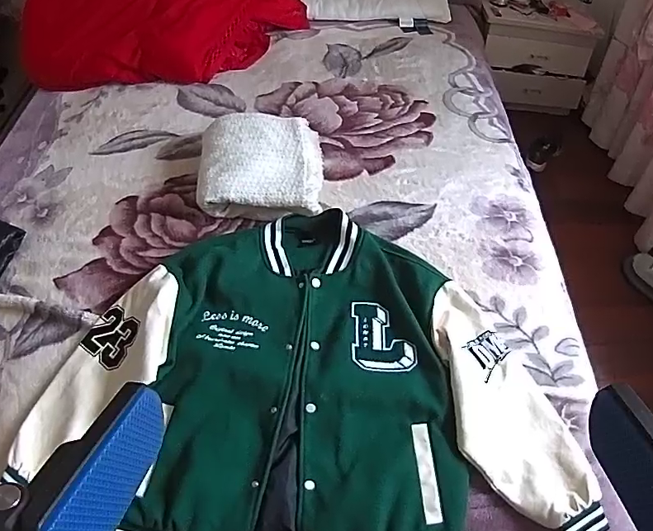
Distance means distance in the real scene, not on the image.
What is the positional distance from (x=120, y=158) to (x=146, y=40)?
0.40 m

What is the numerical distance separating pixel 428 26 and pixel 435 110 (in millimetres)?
428

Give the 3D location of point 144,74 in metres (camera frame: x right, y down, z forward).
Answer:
(-0.492, -0.498, 1.250)

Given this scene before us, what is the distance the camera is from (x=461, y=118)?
113.1 cm

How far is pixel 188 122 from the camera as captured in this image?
3.708 ft

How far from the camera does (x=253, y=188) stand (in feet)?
2.96

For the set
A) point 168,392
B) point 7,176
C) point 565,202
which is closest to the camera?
point 168,392

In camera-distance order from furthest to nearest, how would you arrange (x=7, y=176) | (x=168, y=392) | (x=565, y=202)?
1. (x=565, y=202)
2. (x=7, y=176)
3. (x=168, y=392)

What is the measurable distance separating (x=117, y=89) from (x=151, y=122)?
8.34 inches

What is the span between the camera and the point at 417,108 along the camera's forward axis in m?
1.15

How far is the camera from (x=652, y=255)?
4.642 ft

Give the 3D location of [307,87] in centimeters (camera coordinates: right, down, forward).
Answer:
(-5.1, -43.0, 120.0)

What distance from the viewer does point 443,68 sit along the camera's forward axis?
1.25 metres

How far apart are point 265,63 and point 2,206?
749 millimetres

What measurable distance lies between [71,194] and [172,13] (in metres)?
0.58

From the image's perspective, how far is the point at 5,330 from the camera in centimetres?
79.5

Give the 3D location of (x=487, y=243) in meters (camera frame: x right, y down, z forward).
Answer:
(0.292, -0.040, 0.909)

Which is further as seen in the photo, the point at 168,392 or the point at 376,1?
the point at 376,1

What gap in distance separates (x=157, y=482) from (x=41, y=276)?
0.46 meters

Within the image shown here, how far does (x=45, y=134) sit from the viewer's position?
3.724 ft

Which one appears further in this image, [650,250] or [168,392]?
[650,250]

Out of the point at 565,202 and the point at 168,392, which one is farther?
the point at 565,202

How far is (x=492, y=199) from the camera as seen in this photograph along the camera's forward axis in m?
0.97
